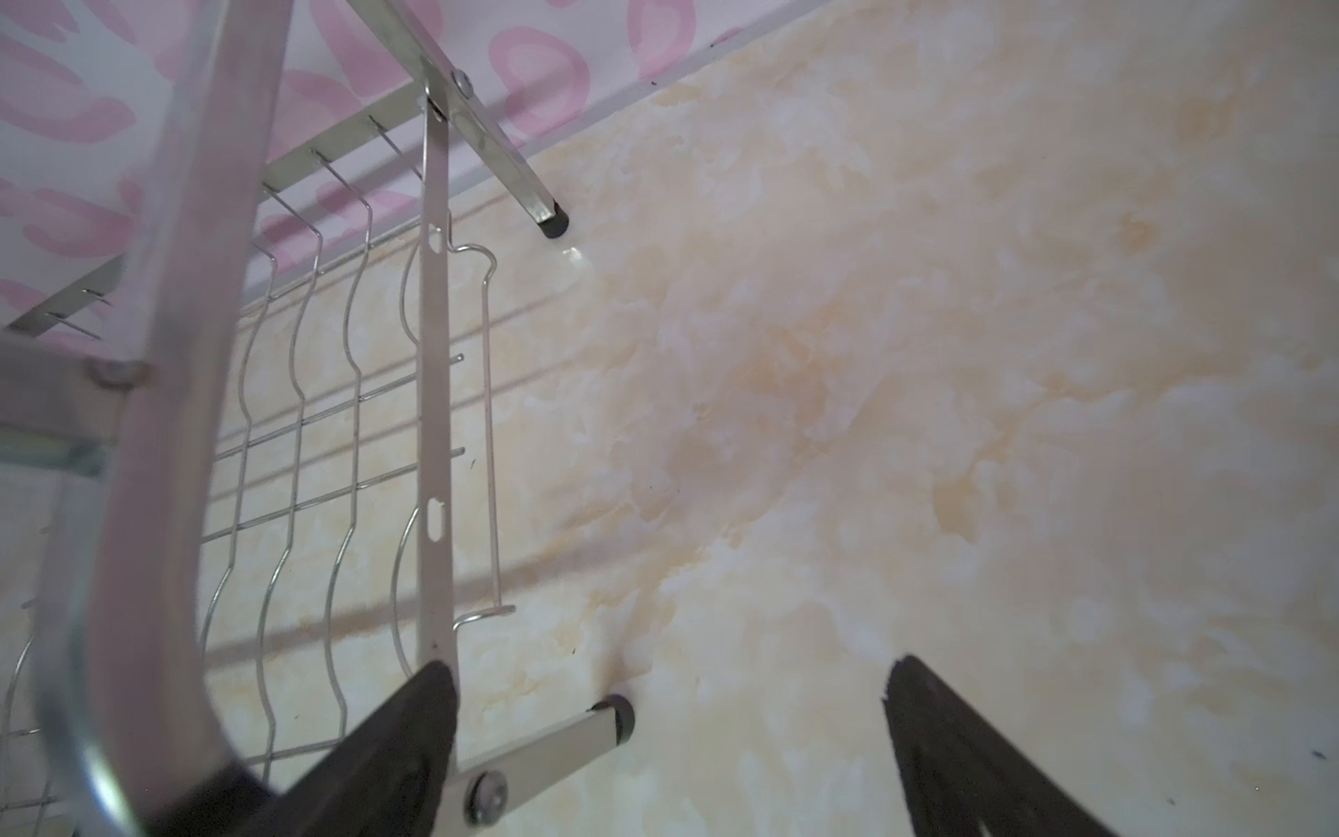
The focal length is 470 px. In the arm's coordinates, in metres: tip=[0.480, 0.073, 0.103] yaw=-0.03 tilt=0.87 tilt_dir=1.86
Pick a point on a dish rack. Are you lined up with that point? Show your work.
Dish rack: pixel (114, 420)
Going straight down, the gripper lands at: (743, 647)
Offset right in the picture ~ -0.057 m
Offset up in the picture ~ 0.038 m
Picture right, in the arm's axes = (cos(yaw), sin(yaw)) = (cos(-0.03), sin(-0.03)) = (1.000, -0.030)
Picture up, in the arm's axes = (-sin(yaw), cos(yaw)) = (0.030, 1.000)
Move = offset right * picture right + offset up * picture up = -0.057 * (1.000, -0.030) + 0.038 * (0.030, 1.000) = (-0.056, 0.040) m
Goal = tip + move = (0.480, 0.073) + (-0.056, 0.040) = (0.424, 0.113) m
Length of the move = sqrt((-0.056)**2 + 0.040**2) = 0.069 m
Lined up (within 0.02 m)? 0.069 >= 0.02, so no
